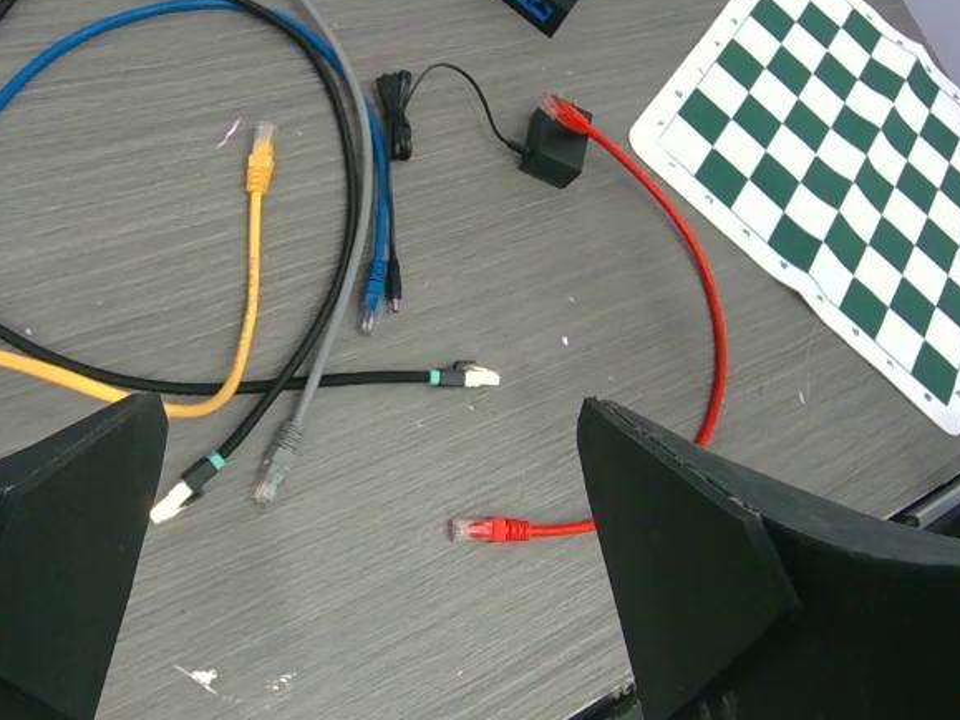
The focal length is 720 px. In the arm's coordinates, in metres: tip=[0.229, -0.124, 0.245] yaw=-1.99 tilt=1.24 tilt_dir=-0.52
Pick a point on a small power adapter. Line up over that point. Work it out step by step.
Small power adapter: pixel (556, 148)
Where the gripper would land: (240, 513)
Gap right in the picture ≈ 0.183 m
Gap up in the picture ≈ 0.231 m
Picture right, in the arm's axes = (cos(yaw), sin(yaw)) = (cos(-1.99), sin(-1.99)) = (-0.407, -0.913)
Picture up, in the arm's axes = (-sin(yaw), cos(yaw)) = (0.913, -0.407)
Move = gap right × picture right + gap up × picture up = 0.183 × (-0.407, -0.913) + 0.231 × (0.913, -0.407) = (0.136, -0.261) m
New position = tip + move = (0.229, -0.124) + (0.136, -0.261) = (0.365, -0.385) m
Distance to move = √(0.136² + (-0.261)²) = 0.294 m
Lined up already (within 0.02 m)? 0.294 ≥ 0.02, so no
